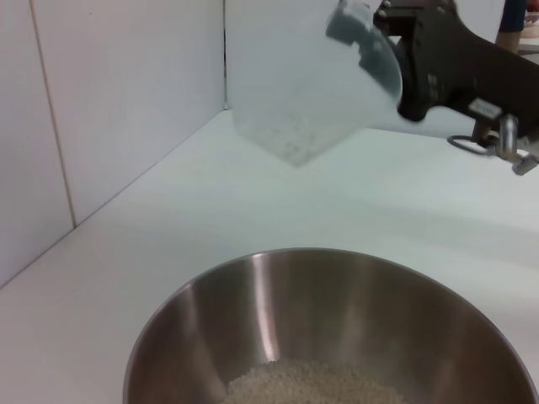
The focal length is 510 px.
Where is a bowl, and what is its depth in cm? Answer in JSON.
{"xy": [326, 306], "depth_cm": 39.6}
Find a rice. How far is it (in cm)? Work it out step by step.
Pixel: (283, 382)
Edges: (231, 382), (378, 382)
Apparent size = 378 − 231 = 147 px
Real size ≈ 10.8 cm
Depth = focal length × real size / apparent size = 510 × 10.8 / 147 = 37.5 cm
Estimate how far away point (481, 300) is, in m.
0.465
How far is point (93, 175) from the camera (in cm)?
56.8
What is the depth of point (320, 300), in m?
0.396
